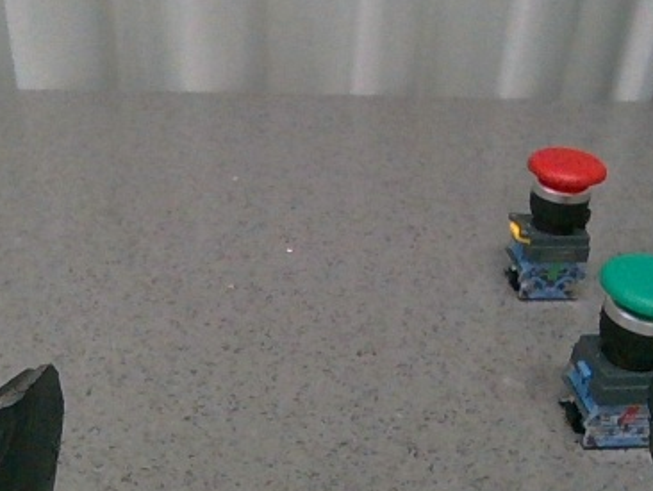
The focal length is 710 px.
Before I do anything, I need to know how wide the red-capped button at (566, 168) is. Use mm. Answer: About 36 millimeters.
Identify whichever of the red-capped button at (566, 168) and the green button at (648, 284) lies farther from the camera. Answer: The red-capped button.
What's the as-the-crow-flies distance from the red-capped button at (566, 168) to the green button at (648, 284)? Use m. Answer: About 0.103 meters.
